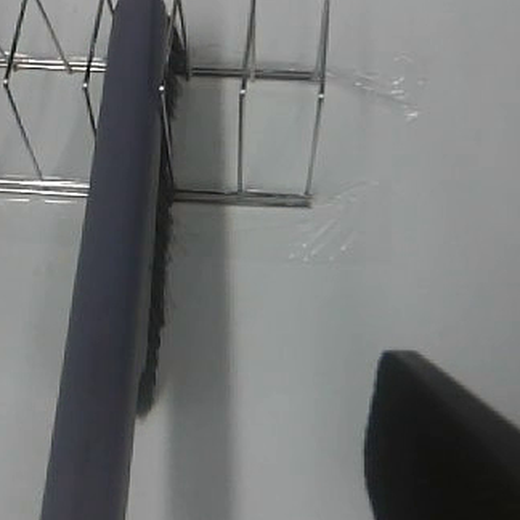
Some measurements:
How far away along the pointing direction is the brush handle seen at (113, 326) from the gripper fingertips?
16.7 centimetres
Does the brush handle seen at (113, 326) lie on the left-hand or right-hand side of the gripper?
left
